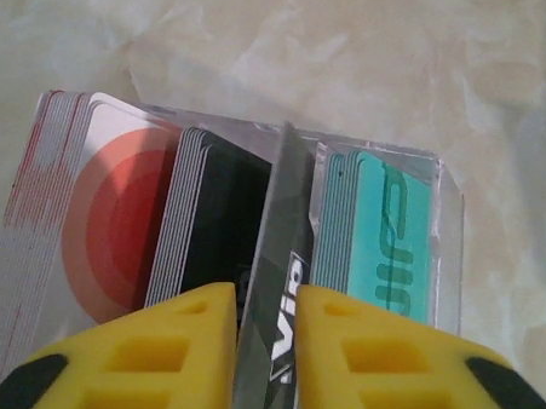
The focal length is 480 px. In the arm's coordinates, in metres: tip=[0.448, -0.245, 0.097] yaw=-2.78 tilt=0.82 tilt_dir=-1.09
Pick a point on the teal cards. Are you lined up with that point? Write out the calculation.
Teal cards: at (391, 229)
Going straight down, the gripper lands at: (294, 312)
Offset right in the picture: about 0.031 m
Offset up in the picture: about 0.022 m
Picture right, in the arm's axes = (cos(yaw), sin(yaw)) = (cos(-2.78), sin(-2.78)) = (-0.935, -0.354)
Picture up, in the arm's axes = (-sin(yaw), cos(yaw)) = (0.354, -0.935)
Move = offset right * picture right + offset up * picture up = 0.031 * (-0.935, -0.354) + 0.022 * (0.354, -0.935) = (-0.021, -0.032) m
Goal = tip + move = (0.448, -0.245) + (-0.021, -0.032) = (0.427, -0.277) m
Distance to move = sqrt((-0.021)^2 + (-0.032)^2) = 0.038 m
Lined up (within 0.02 m)? 0.038 >= 0.02, so no
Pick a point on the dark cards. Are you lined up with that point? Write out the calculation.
Dark cards: at (210, 217)
Going straight down, the gripper lands at: (294, 312)
Offset right in the picture: about -0.017 m
Offset up in the picture: about 0.021 m
Picture right, in the arm's axes = (cos(yaw), sin(yaw)) = (cos(-2.78), sin(-2.78)) = (-0.935, -0.354)
Picture up, in the arm's axes = (-sin(yaw), cos(yaw)) = (0.354, -0.935)
Move = offset right * picture right + offset up * picture up = -0.017 * (-0.935, -0.354) + 0.021 * (0.354, -0.935) = (0.023, -0.014) m
Goal = tip + move = (0.448, -0.245) + (0.023, -0.014) = (0.471, -0.259) m
Distance to move = sqrt(0.023^2 + (-0.014)^2) = 0.027 m
Lined up (within 0.02 m)? 0.027 >= 0.02, so no
